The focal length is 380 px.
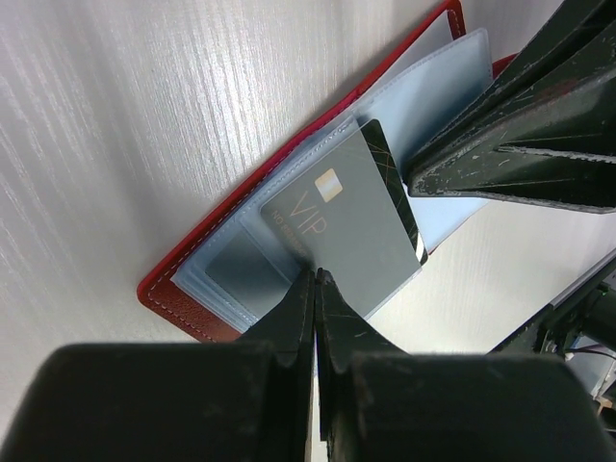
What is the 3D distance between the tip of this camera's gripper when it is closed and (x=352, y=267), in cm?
2.1

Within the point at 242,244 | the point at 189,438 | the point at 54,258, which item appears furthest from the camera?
the point at 242,244

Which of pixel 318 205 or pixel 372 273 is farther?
pixel 372 273

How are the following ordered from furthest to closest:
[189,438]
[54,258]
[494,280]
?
[494,280] → [54,258] → [189,438]

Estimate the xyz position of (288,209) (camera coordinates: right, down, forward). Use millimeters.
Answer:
(-9, -8, 134)

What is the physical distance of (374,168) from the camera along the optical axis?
145 millimetres

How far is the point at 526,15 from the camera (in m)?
0.175

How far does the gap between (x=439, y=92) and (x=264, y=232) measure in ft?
0.298

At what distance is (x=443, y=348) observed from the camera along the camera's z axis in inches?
11.00

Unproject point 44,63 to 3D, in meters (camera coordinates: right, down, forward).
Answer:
(-0.062, -0.039, 0.085)

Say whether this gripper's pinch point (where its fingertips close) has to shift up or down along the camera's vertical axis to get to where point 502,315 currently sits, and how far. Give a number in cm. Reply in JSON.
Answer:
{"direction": "down", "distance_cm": 5.3}

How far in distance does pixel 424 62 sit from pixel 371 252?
79mm

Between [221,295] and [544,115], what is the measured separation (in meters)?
0.128

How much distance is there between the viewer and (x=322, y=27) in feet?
0.396

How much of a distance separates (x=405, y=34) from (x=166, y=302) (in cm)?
13.1

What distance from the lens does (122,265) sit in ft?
0.378

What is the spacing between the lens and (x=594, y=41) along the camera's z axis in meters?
0.116

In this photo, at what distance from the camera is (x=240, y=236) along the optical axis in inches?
5.07

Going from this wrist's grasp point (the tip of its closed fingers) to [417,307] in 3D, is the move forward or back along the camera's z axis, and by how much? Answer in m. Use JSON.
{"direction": "forward", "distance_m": 0.082}

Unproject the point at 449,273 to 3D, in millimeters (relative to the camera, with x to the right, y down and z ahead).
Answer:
(87, 27, 237)

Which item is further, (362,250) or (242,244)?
(362,250)

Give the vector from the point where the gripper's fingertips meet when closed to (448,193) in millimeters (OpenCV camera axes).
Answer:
(55, -35, 5)

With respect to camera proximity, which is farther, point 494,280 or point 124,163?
point 494,280

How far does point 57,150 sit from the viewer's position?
94 mm

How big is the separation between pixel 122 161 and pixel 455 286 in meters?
0.214

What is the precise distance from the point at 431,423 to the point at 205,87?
0.344 ft

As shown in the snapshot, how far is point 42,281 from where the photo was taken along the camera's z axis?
10.4cm
